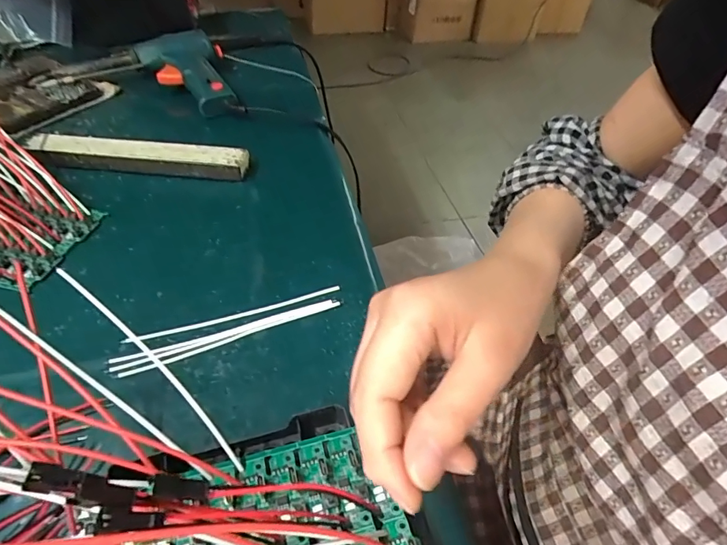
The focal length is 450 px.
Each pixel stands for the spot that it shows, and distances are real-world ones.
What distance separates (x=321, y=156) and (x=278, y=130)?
7.1 centimetres

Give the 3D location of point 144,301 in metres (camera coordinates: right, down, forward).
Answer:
(-0.152, 0.020, 0.311)

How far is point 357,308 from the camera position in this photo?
311 millimetres

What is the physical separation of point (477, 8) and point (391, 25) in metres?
0.49

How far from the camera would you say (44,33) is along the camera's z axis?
546mm

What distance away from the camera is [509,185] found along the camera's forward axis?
346mm

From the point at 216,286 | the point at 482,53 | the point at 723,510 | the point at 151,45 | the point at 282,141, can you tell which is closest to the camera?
the point at 723,510

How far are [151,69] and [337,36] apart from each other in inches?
93.67

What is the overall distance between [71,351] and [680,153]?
349 mm

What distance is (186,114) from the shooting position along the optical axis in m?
0.49

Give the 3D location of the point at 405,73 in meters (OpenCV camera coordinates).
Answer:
(0.210, -0.996, 2.256)

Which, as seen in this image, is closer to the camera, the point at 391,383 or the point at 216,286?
the point at 391,383

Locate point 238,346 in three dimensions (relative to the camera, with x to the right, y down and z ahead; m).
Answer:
(-0.080, 0.047, 0.288)

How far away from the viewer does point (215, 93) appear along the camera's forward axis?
47.8 centimetres

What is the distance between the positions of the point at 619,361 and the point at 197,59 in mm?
522

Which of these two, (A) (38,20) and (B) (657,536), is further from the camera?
(A) (38,20)

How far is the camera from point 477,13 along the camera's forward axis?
7.856ft

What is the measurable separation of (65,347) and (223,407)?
115 millimetres

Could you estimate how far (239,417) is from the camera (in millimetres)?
254

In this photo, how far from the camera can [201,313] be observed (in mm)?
303

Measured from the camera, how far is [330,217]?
1.215ft

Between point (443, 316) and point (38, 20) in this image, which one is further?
point (38, 20)

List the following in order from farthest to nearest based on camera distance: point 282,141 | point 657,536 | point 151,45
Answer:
point 151,45, point 282,141, point 657,536
